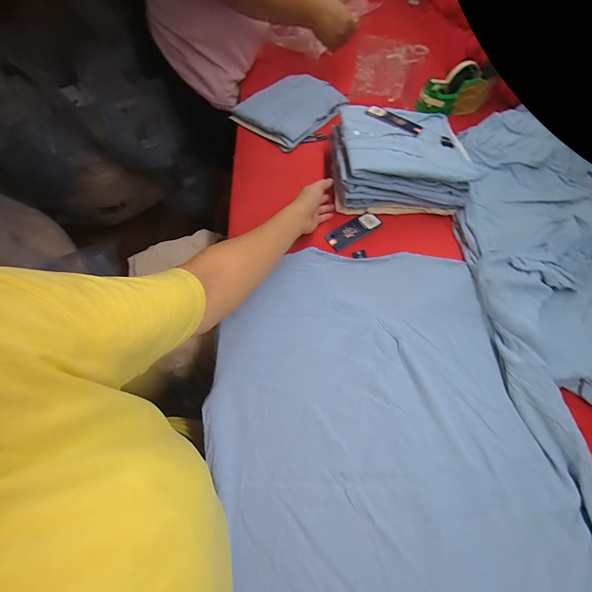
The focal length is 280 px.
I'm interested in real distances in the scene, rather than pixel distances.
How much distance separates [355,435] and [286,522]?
0.140 metres

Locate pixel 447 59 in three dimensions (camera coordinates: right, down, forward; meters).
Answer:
(0.461, -0.718, 0.840)

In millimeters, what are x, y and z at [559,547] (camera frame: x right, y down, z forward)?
(328, 312, 344)

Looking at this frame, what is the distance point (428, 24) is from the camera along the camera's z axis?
92.0cm

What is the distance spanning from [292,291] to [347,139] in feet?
1.019

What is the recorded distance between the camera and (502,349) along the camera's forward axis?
436 mm

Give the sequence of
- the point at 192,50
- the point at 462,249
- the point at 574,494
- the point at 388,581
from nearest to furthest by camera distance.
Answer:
the point at 388,581 < the point at 574,494 < the point at 462,249 < the point at 192,50

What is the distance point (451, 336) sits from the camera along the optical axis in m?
0.458

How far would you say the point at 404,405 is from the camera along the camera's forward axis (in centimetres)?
41.6

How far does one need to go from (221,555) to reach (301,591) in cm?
15.7

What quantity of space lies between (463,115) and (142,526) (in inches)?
40.78

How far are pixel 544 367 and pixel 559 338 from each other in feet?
0.232

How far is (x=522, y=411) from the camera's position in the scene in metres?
0.408

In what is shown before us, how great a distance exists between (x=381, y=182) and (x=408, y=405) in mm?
391

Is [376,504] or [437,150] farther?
[437,150]

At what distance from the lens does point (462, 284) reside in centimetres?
50.5

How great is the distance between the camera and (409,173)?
19.87 inches

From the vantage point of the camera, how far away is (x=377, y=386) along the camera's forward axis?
0.430m

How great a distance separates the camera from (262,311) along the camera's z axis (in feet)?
1.570

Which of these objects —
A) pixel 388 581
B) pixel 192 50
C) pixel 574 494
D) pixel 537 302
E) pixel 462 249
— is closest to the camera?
pixel 388 581

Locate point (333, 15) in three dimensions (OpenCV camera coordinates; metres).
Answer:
(0.093, -0.689, 0.680)

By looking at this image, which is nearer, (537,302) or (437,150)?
(537,302)

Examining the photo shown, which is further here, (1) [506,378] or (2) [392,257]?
(2) [392,257]
